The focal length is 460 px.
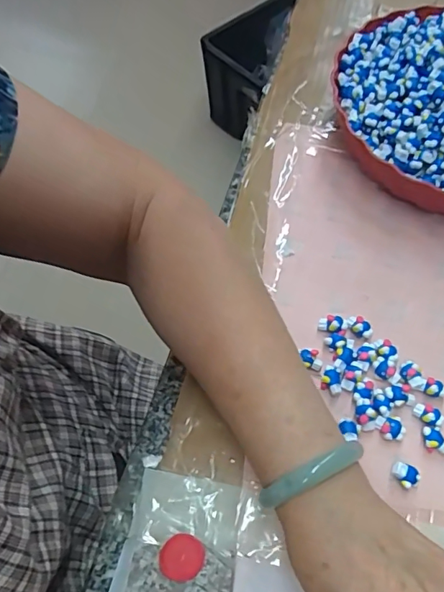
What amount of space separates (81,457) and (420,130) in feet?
1.25

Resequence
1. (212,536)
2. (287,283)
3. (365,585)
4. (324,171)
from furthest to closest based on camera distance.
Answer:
(324,171) → (287,283) → (212,536) → (365,585)

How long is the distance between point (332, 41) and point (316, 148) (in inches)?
7.16

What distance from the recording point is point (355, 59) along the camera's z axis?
1.519ft

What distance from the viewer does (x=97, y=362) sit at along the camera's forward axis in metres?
0.43

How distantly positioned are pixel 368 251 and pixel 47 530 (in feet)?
1.06

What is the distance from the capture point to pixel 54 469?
294 mm

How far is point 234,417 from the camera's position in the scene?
26.2 cm

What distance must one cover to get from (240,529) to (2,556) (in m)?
0.14

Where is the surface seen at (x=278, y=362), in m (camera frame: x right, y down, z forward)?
(0.034, 0.039, 0.264)

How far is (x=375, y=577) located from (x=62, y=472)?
8.19 inches

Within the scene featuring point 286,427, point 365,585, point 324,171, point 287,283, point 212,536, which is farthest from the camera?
point 324,171

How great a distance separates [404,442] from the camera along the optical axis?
0.30 metres

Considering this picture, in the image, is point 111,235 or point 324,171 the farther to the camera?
point 324,171

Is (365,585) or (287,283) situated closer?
(365,585)

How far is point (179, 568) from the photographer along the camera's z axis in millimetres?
249

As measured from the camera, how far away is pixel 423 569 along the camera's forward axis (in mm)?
198

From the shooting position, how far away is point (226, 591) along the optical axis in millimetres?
243

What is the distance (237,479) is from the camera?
0.967ft

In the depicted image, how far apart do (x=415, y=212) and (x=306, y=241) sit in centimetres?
10.7

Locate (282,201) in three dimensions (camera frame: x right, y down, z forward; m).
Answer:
(0.057, -0.081, 0.437)

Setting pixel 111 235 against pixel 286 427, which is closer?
pixel 286 427

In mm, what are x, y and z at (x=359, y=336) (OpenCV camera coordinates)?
(106, 32, 346)
